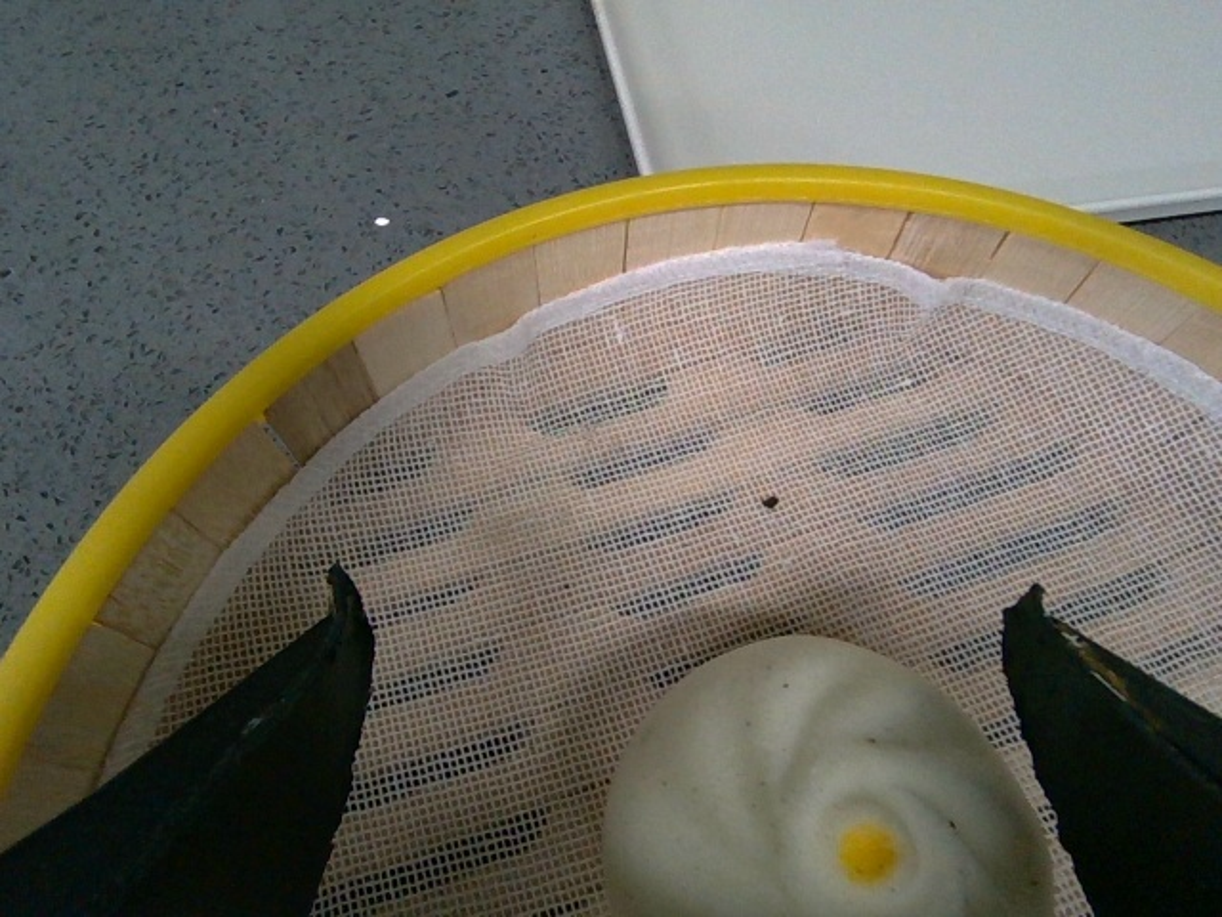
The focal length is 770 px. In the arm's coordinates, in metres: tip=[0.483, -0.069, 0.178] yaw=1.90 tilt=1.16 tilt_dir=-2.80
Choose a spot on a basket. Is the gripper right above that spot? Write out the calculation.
Basket: pixel (83, 663)
Going straight down, the gripper lands at: (671, 664)
Gap right in the image: about -0.075 m
Gap up in the image: about -0.007 m
Image right, in the arm's axes = (cos(yaw), sin(yaw)) = (cos(1.90), sin(1.90)) = (-0.323, 0.946)
Image up, in the arm's axes = (-sin(yaw), cos(yaw)) = (-0.946, -0.323)
Move = gap right * image right + gap up * image up = -0.075 * (-0.323, 0.946) + (-0.007) * (-0.946, -0.323) = (0.031, -0.069) m
Target = tip + move = (0.483, -0.069) + (0.031, -0.069) = (0.514, -0.138) m
Length of the move = sqrt(0.031^2 + (-0.069)^2) = 0.076 m
Lined up (within 0.02 m)? 0.076 >= 0.02, so no
